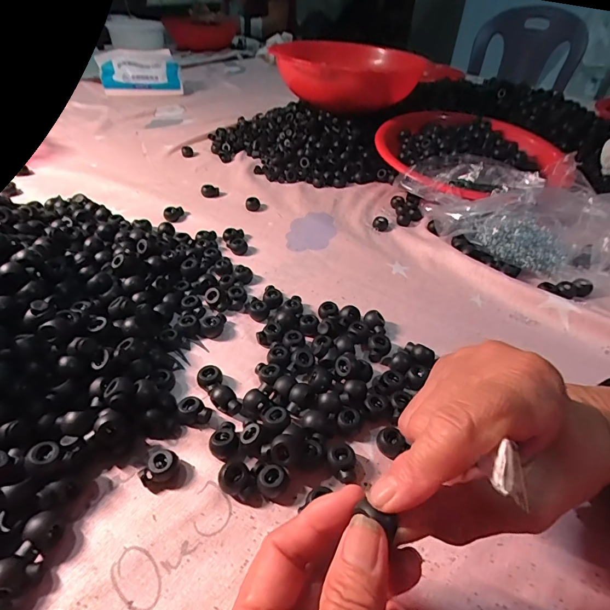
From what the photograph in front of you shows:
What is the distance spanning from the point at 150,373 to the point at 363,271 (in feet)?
0.72

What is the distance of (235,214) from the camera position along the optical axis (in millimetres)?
460

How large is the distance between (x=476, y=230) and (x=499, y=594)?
1.047ft

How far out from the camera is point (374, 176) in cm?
54.7

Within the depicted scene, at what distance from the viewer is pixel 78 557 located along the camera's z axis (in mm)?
199

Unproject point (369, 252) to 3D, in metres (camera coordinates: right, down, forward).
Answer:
(0.070, -0.056, 0.418)

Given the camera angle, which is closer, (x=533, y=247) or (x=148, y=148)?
(x=533, y=247)

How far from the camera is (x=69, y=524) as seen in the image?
0.21m

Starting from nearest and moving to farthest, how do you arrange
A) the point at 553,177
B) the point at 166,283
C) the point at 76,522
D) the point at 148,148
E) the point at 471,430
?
the point at 471,430
the point at 76,522
the point at 166,283
the point at 553,177
the point at 148,148

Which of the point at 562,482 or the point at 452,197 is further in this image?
the point at 452,197

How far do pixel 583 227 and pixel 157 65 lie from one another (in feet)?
2.66

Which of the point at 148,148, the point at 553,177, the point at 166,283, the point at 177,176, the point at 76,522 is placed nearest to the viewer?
the point at 76,522

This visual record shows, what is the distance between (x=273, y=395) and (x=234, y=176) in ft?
1.21

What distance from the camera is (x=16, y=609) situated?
179 mm

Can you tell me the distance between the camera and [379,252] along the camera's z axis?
41.7cm

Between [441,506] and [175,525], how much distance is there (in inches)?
5.58

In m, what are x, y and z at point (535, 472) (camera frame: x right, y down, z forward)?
(0.097, 0.071, 0.165)

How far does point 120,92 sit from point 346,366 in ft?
2.60

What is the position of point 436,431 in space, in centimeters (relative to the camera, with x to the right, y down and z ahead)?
(5.2, 5.0, 15.4)

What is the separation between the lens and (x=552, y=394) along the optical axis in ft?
0.52

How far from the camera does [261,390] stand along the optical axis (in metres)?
0.26

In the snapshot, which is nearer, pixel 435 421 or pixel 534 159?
pixel 435 421

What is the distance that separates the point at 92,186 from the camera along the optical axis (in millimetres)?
495
